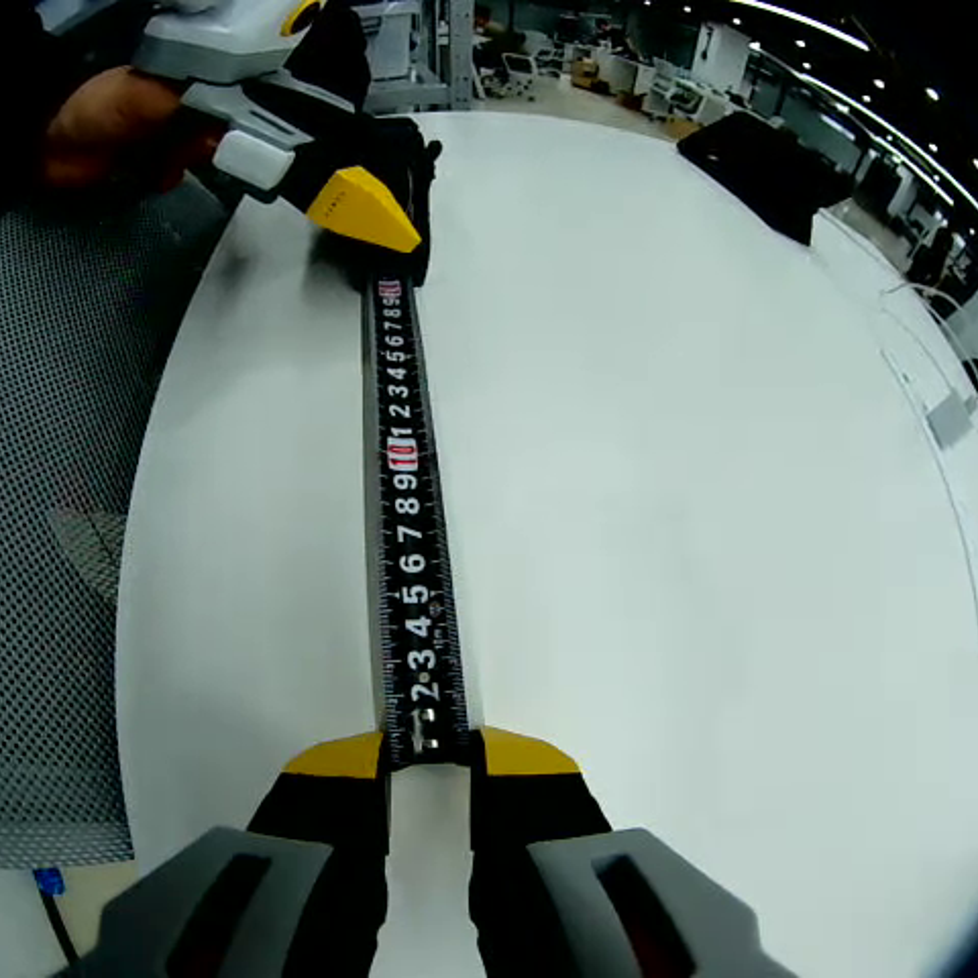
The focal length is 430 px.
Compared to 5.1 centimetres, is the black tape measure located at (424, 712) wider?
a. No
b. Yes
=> a. No
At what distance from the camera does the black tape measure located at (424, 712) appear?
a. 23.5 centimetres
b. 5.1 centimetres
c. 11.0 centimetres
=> c. 11.0 centimetres
